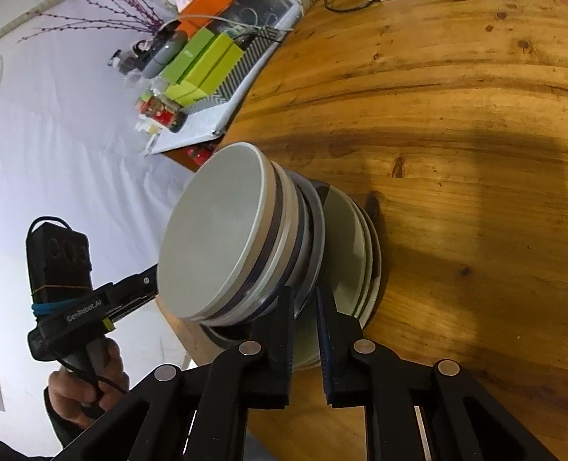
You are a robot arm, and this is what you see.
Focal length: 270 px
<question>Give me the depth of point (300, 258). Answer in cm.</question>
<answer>13.7</answer>
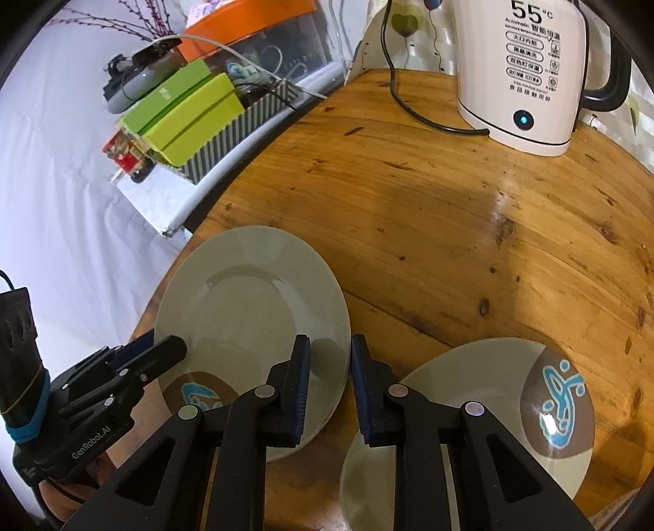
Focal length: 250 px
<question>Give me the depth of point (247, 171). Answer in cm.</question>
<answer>26.5</answer>
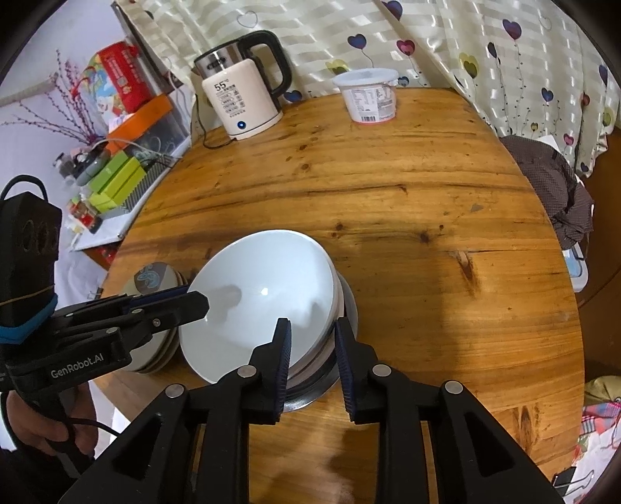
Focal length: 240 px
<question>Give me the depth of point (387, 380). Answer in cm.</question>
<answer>7.0</answer>
